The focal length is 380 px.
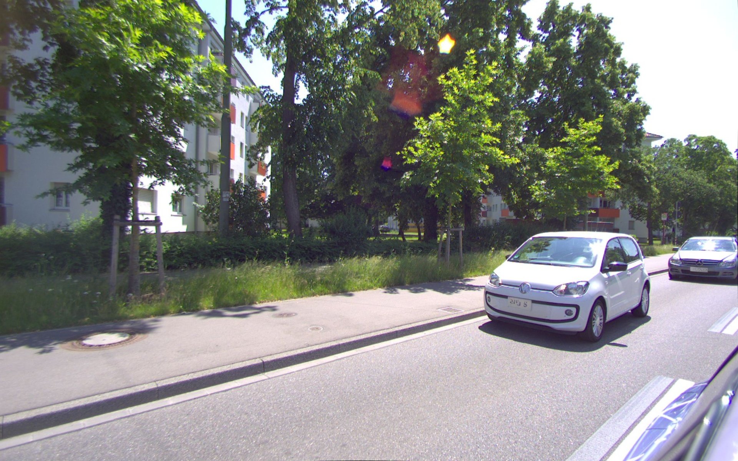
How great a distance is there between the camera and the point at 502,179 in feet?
59.5

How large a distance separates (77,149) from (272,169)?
262 inches

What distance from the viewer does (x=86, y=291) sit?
18.9ft

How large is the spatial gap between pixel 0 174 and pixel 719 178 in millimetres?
65776

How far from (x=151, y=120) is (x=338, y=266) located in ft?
15.1

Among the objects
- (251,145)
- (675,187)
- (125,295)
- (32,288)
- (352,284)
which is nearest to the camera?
(32,288)

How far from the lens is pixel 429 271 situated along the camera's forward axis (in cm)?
987

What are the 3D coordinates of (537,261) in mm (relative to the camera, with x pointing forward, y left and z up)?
(5924, -2694, -535)

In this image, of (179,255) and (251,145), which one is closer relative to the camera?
(179,255)

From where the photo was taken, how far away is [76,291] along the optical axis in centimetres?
538

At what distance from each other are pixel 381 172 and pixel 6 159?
55.1 ft

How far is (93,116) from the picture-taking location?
5.26 metres

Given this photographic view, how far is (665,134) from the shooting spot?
52.2m

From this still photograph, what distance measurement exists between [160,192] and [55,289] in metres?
17.7

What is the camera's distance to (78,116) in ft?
16.8

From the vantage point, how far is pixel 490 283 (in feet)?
19.7

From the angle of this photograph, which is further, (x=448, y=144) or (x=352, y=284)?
(x=448, y=144)

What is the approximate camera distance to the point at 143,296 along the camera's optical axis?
6518 millimetres

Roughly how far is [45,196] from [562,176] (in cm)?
1671

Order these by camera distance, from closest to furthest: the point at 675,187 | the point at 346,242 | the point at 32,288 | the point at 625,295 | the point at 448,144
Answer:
the point at 32,288
the point at 625,295
the point at 448,144
the point at 346,242
the point at 675,187

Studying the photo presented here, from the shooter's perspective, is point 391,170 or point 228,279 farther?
point 391,170

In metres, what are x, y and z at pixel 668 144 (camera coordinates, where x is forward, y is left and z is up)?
(44.52, -35.47, 9.21)

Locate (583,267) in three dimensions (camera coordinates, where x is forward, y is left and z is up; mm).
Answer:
(5437, -3129, -572)
